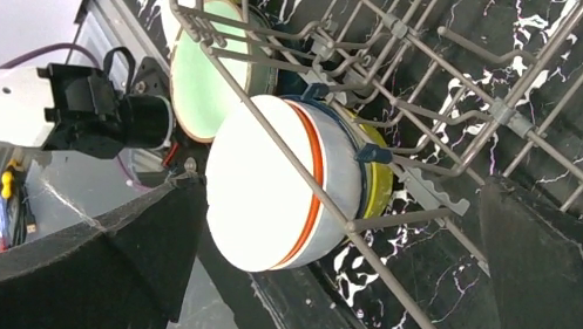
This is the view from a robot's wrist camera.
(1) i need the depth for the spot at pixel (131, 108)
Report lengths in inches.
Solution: That's 22.6 in.
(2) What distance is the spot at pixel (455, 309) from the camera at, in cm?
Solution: Estimated at 36.6 cm.
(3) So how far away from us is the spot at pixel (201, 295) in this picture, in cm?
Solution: Roughly 59.3 cm.
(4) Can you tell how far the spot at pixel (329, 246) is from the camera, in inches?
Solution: About 13.3 in from the camera.
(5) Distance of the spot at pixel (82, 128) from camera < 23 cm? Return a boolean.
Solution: false
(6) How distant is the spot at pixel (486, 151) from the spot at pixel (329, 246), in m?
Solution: About 0.129 m, straight-line.
